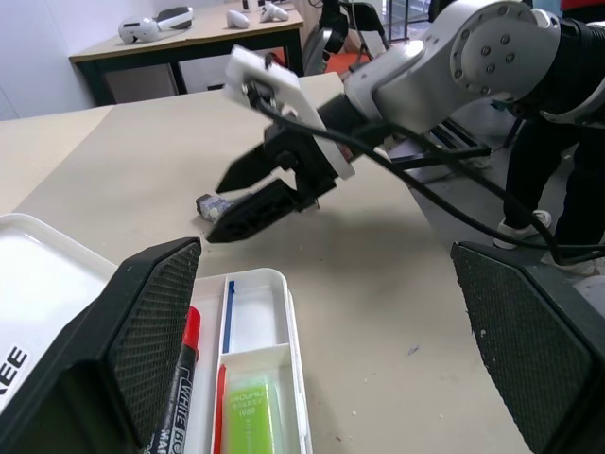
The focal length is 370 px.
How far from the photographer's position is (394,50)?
0.819 feet

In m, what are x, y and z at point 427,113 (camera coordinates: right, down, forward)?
(0.085, -0.077, 0.249)

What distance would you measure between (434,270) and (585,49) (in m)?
0.162

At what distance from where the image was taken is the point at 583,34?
0.221m

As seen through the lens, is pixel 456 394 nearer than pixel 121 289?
No

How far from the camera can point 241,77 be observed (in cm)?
22.8

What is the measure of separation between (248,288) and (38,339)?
0.116m

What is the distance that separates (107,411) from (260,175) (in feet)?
0.795

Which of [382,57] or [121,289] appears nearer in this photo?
[121,289]

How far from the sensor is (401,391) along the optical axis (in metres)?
0.188

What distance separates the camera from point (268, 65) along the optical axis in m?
0.233

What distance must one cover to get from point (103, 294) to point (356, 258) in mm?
216

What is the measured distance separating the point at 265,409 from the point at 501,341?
12.5 cm

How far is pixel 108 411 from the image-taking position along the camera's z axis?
61mm

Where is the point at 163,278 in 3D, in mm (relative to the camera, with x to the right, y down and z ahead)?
(-28, 10, 77)

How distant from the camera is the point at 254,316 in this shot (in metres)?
0.234

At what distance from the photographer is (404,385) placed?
0.190m

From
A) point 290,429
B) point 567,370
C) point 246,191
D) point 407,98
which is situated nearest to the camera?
point 567,370

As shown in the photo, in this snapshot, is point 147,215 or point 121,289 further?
point 147,215

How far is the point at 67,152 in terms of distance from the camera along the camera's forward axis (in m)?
0.540

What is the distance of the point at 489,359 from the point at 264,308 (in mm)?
168

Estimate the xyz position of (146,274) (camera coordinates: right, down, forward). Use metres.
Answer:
(-0.030, 0.009, 0.072)

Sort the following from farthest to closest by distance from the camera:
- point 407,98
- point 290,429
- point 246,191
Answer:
point 246,191 > point 407,98 > point 290,429
